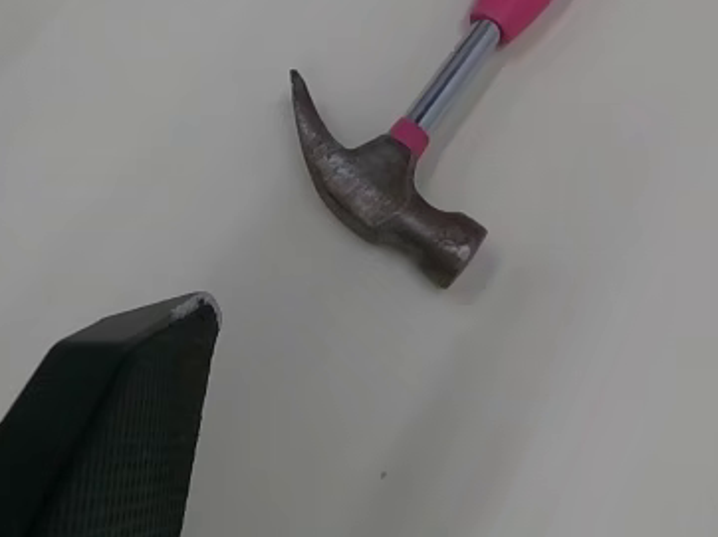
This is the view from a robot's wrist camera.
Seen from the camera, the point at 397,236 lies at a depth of 8.3 inches.
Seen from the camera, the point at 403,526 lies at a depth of 7.9 inches.
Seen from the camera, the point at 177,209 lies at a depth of 8.8 inches.
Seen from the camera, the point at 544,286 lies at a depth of 8.6 inches.
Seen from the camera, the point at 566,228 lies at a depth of 8.8 inches.
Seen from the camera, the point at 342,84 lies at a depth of 9.3 inches.
